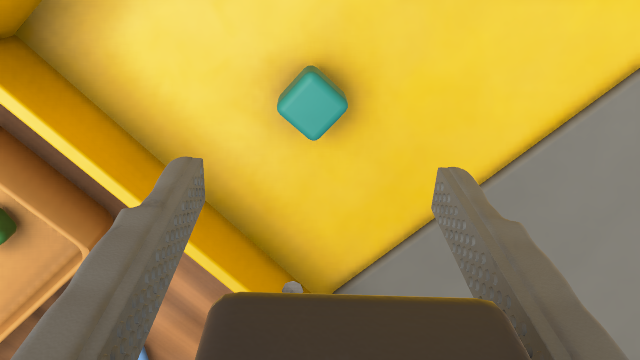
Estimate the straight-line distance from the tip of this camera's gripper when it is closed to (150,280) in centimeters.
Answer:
7.5

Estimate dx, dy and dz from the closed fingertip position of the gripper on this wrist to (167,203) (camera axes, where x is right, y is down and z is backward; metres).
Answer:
(-0.042, 0.005, 0.036)

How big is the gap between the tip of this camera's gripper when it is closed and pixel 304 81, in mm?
93

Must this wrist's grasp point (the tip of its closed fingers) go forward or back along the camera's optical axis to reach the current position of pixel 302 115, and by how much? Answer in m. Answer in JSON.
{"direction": "forward", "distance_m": 0.083}

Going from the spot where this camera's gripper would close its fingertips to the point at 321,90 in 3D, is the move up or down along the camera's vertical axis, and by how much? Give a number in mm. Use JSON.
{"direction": "up", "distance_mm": 48}

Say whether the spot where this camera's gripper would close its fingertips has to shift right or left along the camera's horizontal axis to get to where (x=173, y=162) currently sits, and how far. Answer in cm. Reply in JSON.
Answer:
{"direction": "left", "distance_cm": 4.8}

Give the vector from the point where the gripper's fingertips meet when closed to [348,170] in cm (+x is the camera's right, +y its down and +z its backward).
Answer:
(1.7, -0.7, -12.4)

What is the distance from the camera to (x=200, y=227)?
10.77 inches

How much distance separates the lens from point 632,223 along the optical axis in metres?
0.305

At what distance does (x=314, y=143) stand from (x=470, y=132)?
9.3cm

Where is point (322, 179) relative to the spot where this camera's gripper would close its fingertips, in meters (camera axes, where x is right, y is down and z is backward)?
(0.001, -0.002, -0.126)

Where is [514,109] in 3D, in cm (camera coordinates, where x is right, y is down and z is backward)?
(11.4, -4.1, -27.9)

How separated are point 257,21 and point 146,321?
18.7cm

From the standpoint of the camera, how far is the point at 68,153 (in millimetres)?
232

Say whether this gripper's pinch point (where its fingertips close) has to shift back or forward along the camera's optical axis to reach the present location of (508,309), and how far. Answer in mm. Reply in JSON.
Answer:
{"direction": "back", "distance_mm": 62}

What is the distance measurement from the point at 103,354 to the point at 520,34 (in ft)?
0.837

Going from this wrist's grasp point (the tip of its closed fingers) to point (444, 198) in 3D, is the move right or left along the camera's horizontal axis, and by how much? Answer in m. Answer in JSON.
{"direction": "right", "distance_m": 0.041}

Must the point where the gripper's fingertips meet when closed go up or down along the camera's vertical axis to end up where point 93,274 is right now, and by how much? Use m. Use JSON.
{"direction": "down", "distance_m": 0.019}

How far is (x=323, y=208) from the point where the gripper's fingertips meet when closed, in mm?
136

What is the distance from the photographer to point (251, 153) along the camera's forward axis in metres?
0.286
